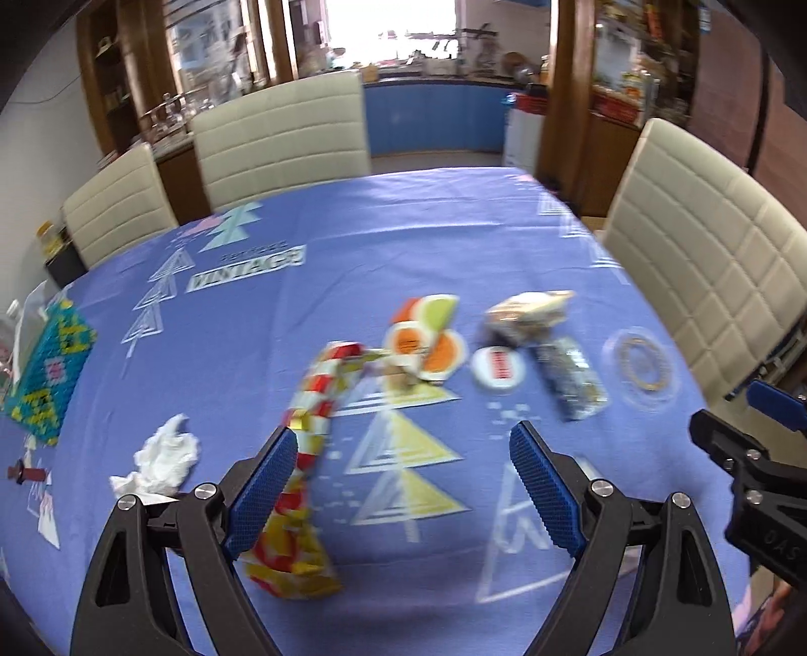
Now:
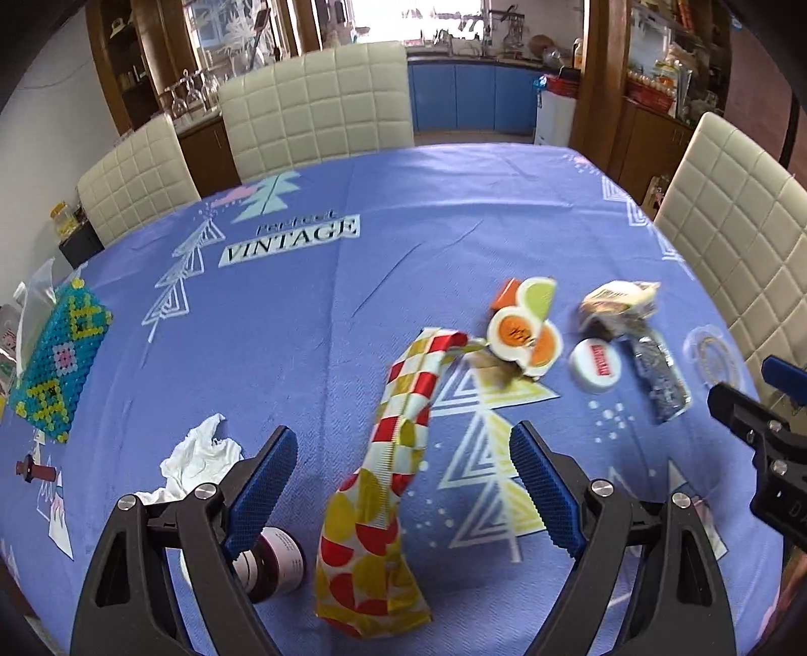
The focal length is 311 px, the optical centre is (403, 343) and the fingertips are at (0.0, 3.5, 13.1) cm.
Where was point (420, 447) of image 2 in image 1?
[317, 434]
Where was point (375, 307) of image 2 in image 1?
[308, 325]
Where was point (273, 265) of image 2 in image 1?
[230, 291]
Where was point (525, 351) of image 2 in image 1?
[413, 358]
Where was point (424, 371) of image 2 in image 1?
[318, 374]
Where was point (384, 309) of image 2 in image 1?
[315, 326]
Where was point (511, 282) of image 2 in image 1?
[412, 300]
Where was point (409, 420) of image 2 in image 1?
[307, 412]
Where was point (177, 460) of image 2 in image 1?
[148, 451]
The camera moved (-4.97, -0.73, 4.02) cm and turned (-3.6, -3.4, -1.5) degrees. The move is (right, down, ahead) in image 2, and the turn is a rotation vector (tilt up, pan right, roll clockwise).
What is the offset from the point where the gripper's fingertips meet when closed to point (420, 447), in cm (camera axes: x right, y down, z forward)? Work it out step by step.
Match in image 1: (317, 434)
Lens distortion: too large to triangulate
Estimated depth: about 14.2 cm
Right of the camera: about 0.8 cm
Down from the camera: about 5.0 cm
From the fingertips = (right, down, depth) - fingertips = (0.8, 5.0, 14.2) - (0.0, 3.5, 13.1) = (0.8, 1.5, 1.1) cm
Would closing now pinch that exact spot? maybe
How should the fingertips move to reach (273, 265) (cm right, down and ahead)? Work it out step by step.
Match in image 1: (230, 291)
Lens distortion: too large to triangulate
Estimated depth: about 29.1 cm
Right of the camera: about -13.3 cm
Down from the camera: about -8.0 cm
From the fingertips = (right, down, depth) - fingertips = (-13.3, -8.0, 29.1) - (0.0, 3.5, 13.1) = (-13.3, -11.5, 16.0) cm
Would closing now pinch that exact spot? no
